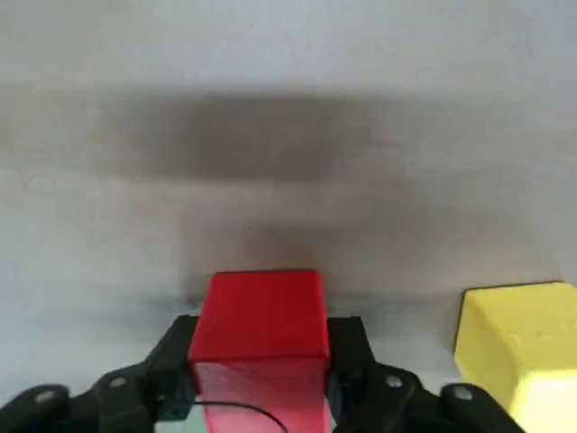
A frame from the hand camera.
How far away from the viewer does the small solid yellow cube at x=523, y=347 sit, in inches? 5 in
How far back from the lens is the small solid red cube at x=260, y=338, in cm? 12 cm
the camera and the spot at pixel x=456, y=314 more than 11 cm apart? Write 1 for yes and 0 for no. 1
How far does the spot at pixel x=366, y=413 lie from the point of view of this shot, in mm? 86 mm
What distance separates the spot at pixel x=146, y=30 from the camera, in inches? 5 in
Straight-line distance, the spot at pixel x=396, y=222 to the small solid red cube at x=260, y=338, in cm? 7 cm
